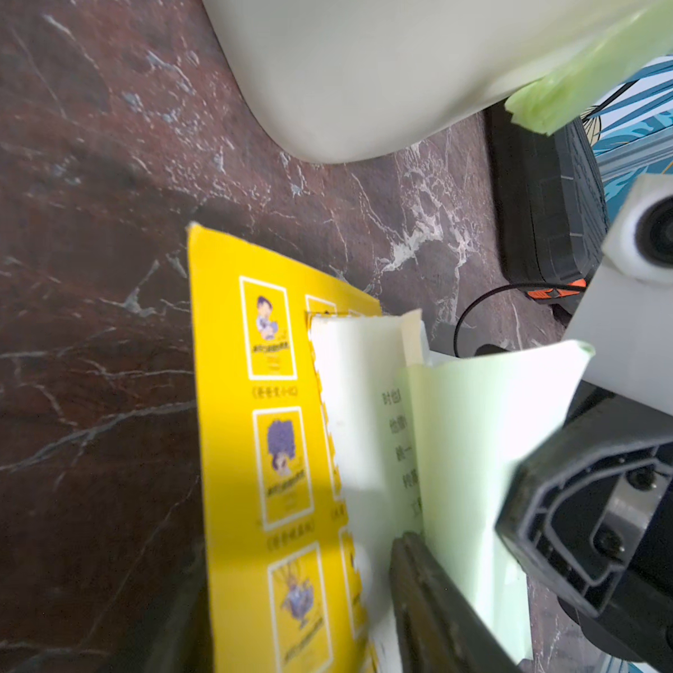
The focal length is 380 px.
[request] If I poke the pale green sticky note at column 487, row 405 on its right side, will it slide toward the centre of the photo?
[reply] yes
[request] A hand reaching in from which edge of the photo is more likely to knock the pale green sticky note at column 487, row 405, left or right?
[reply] right
